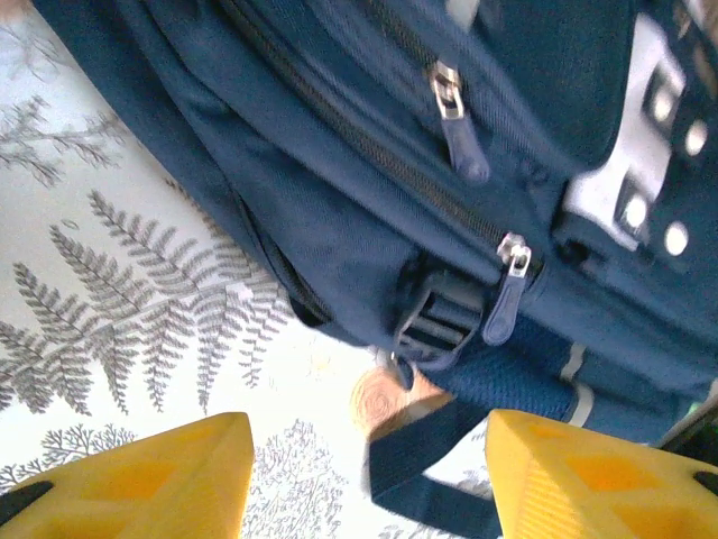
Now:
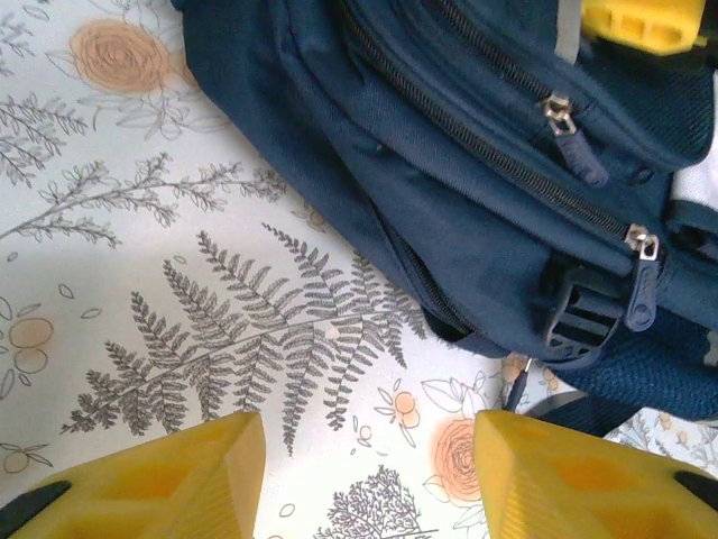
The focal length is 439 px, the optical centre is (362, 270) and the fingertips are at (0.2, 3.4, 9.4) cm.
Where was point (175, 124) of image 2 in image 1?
[49, 60]
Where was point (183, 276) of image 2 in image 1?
[75, 243]
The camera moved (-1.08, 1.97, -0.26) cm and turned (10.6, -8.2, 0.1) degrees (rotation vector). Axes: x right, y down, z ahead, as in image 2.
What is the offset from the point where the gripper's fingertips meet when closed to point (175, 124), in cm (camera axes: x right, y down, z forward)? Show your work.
In image 1: (49, 60)
Lens distortion: small
Without the rotation = (49, 60) rotated by (-10.6, 8.2, -0.1) degrees = (151, 166)
Disparity in y = 166 - 124 = 42 px
Pixels from centre = 166 - 270 = -104 px
Depth = (focal length × move down - pixels from centre × move ahead) / disparity = (439 × 1.97 - (-104) × (-0.26)) / 42 = (864.83 - 27.04) / 42 = 837.79 / 42 = 19.9 cm
Right of the camera = (x - centre x) × depth / focal length = (175 - 362) × 19.9 / 439 = -8.5 cm
Down from the camera = (y - centre y) × depth / focal length = (124 - 270) × 19.9 / 439 = -6.6 cm
Offset = (right, down, depth) - fingertips = (-8.5, -6.6, 19.9) - (0.2, 3.4, 9.4) = (-8.7, -10.0, 10.5) cm
Is that point where the fingertips would close? no
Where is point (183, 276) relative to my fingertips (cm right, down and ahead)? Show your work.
In image 1: (75, 243)
Lens distortion: small
Without the rotation = (75, 243) rotated by (-10.6, 8.2, -0.1) degrees = (156, 324)
Disparity in y = 324 - 276 = 48 px
Pixels from centre = 324 - 270 = 54 px
Depth = (focal length × move down - pixels from centre × move ahead) / disparity = (439 × 1.97 - 54 × (-0.26)) / 48 = (864.83 - (-14.04)) / 48 = 878.87 / 48 = 18.3 cm
Right of the camera = (x - centre x) × depth / focal length = (183 - 362) × 18.3 / 439 = -7.5 cm
Down from the camera = (y - centre y) × depth / focal length = (276 - 270) × 18.3 / 439 = 0.3 cm
Offset = (right, down, depth) - fingertips = (-7.5, 0.3, 18.3) - (0.2, 3.4, 9.4) = (-7.7, -3.1, 8.9) cm
Is that point where the fingertips would close? no
